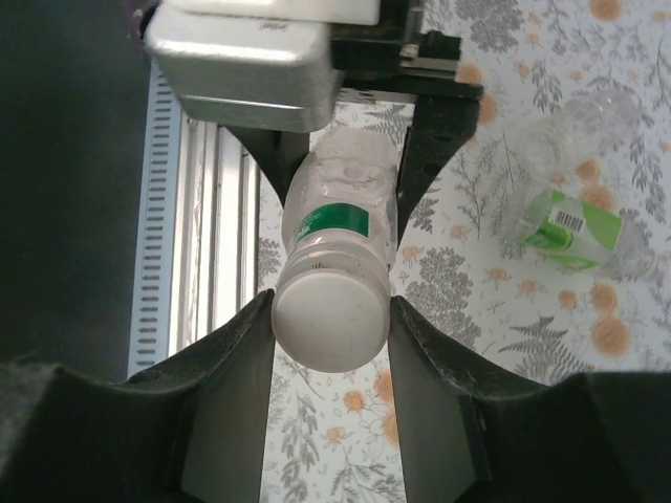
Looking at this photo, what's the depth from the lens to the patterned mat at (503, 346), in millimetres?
The camera's distance to the patterned mat at (503, 346) comes out to 428 mm.

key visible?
no

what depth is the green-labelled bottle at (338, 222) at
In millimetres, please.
The green-labelled bottle at (338, 222) sits 159 mm from the camera.

